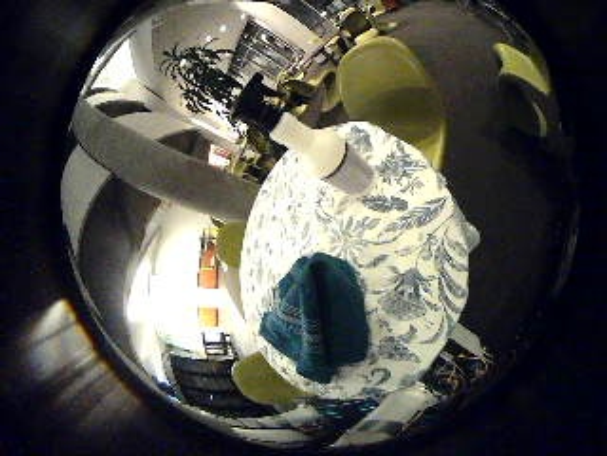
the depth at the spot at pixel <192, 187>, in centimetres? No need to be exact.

119 centimetres

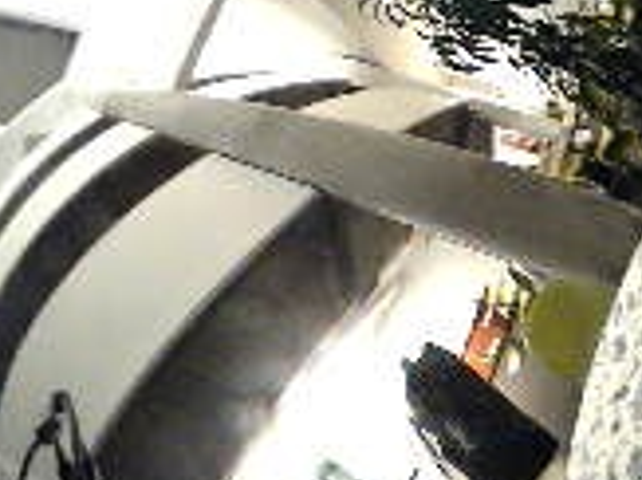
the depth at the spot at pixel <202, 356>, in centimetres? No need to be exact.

189 centimetres

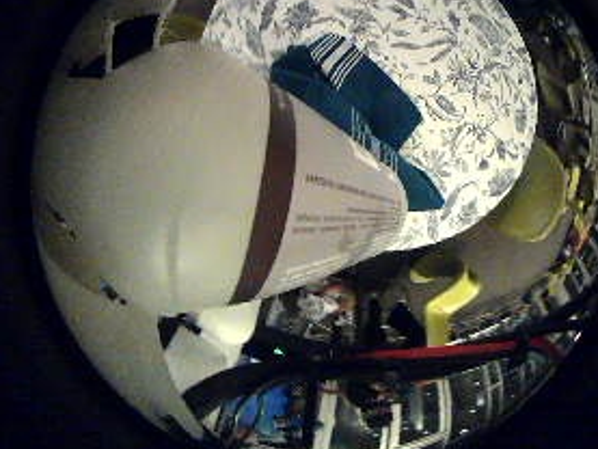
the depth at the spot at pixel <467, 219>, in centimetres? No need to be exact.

28 centimetres

